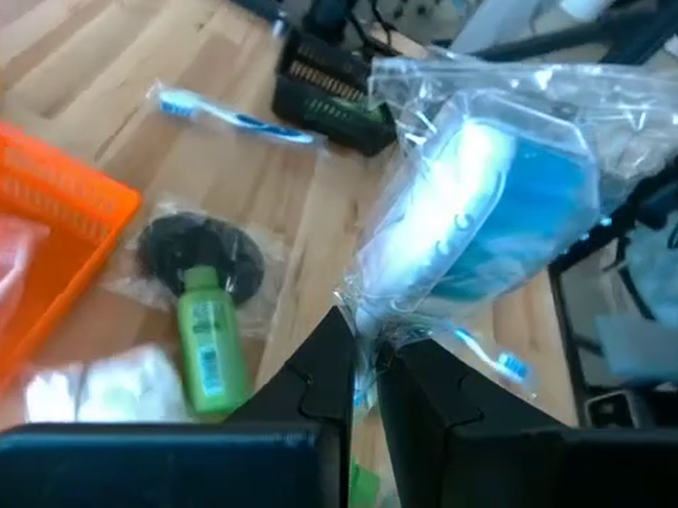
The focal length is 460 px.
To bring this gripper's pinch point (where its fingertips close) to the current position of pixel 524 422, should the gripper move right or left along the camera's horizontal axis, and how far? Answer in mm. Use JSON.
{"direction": "right", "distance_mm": 18}

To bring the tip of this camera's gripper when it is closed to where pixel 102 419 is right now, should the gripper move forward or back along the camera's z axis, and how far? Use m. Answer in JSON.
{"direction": "forward", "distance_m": 0.133}

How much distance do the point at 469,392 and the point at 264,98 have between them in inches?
19.30

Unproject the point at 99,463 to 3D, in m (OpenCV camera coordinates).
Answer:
(-0.018, 0.016, 0.034)

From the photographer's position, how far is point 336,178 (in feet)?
1.59

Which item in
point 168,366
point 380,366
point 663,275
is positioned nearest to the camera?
point 380,366

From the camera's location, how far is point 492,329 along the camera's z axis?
463 millimetres

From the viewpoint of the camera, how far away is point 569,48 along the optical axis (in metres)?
0.59

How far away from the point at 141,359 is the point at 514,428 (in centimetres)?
25.9

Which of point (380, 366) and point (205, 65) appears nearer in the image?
point (380, 366)

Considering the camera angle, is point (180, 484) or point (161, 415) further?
point (161, 415)

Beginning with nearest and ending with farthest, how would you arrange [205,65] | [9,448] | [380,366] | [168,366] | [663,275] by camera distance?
[9,448] → [380,366] → [168,366] → [205,65] → [663,275]

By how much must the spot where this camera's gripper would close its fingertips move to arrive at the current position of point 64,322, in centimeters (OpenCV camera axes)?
(-18.1, 2.4, 17.3)

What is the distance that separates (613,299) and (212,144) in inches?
96.31

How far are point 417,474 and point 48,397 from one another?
0.24 meters

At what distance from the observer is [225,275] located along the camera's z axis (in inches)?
13.57

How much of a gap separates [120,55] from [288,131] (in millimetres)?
180

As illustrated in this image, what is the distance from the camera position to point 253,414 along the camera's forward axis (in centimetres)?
6.0

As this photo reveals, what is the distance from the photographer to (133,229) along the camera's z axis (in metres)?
0.34

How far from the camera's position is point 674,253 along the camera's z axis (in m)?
2.15

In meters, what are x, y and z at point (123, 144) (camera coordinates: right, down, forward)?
(-0.184, -0.094, 0.383)

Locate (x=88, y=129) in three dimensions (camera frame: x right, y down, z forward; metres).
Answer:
(-0.210, -0.105, 0.374)

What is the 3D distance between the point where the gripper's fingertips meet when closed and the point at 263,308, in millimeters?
256

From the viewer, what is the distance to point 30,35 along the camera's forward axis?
1.318 feet

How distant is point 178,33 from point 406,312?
1.730 ft

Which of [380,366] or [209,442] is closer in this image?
[209,442]

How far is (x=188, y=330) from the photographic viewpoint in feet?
0.97
